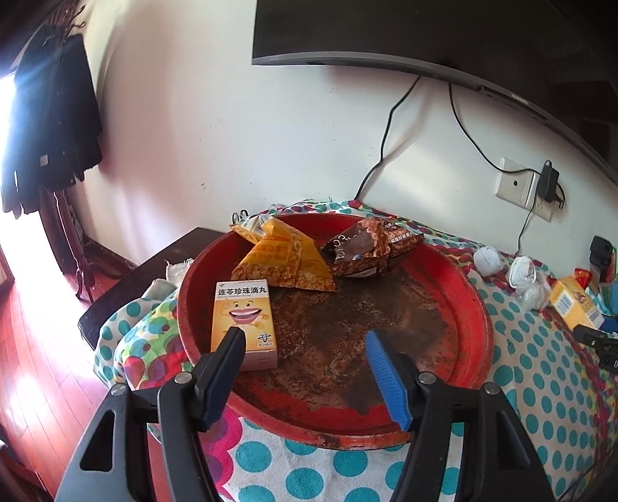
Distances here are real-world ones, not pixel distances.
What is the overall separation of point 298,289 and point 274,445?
17.3 cm

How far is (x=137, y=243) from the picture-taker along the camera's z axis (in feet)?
3.213

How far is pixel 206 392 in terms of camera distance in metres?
0.067

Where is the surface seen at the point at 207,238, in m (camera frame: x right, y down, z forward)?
(-0.287, -0.082, 0.657)

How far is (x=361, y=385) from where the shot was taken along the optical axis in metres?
0.174

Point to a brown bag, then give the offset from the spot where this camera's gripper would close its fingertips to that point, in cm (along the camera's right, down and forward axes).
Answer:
(371, 247), offset (7.3, -5.6, 12.1)

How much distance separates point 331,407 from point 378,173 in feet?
1.436

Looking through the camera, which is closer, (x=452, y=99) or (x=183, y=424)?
(x=183, y=424)

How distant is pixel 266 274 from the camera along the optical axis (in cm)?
24.5

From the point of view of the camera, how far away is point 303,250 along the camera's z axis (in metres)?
0.257

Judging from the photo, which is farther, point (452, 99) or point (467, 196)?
point (467, 196)

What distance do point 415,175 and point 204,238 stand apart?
0.587 meters

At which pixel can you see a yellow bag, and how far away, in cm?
(285,263), 25.0 cm

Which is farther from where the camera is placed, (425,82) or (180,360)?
(425,82)

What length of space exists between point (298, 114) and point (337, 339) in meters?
0.458

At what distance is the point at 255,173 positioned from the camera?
1.814 ft

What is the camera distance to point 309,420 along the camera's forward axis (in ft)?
0.482

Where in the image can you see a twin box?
(244,323)

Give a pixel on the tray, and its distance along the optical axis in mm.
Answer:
(474,309), 215 mm

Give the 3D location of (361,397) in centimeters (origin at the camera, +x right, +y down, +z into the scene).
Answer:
(4.5, 10.4, 16.5)

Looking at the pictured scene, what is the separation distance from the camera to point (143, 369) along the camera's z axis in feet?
0.536
